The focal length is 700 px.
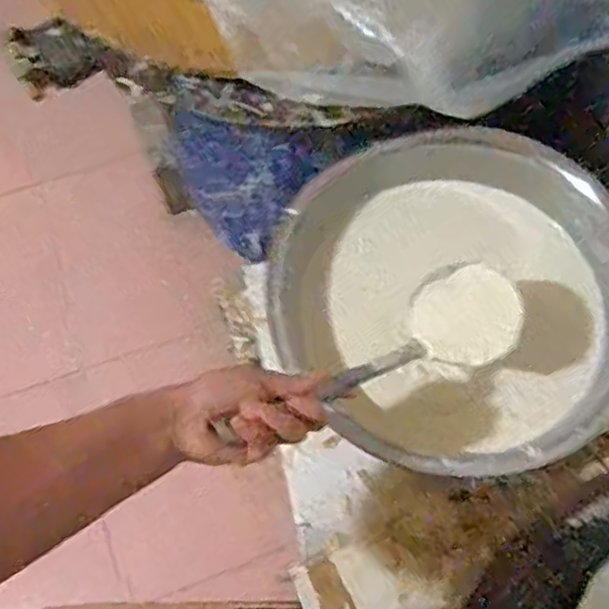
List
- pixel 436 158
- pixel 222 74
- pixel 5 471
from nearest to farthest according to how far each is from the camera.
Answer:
pixel 5 471 < pixel 222 74 < pixel 436 158

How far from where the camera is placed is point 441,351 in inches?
25.91

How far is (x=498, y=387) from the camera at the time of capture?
28.93 inches

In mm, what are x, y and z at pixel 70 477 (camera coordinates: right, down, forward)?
(-144, 107, 438)

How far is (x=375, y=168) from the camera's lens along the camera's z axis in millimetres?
825

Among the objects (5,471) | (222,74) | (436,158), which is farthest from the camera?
(436,158)

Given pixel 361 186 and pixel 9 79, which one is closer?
pixel 9 79

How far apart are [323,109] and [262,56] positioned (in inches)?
3.22

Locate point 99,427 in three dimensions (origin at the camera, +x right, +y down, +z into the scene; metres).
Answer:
(-0.131, 0.079, 0.453)

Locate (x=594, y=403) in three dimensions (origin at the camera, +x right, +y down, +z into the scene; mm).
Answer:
(298, 101, 706)

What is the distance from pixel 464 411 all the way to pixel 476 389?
26 millimetres

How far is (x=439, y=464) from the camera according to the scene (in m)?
0.667

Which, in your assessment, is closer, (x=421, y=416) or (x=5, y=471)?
(x=5, y=471)

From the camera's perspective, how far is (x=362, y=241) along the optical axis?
84.6 centimetres

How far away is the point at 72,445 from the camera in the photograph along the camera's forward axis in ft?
1.458

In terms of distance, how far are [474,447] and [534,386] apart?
94mm

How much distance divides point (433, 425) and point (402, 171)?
29.8 centimetres

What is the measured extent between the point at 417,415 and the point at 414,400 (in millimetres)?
16

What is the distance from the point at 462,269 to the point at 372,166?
0.197 m

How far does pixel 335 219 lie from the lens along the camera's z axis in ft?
2.786

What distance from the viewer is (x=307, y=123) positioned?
2.528 ft

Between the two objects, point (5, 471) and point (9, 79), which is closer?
point (5, 471)

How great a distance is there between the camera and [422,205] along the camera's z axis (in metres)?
0.833
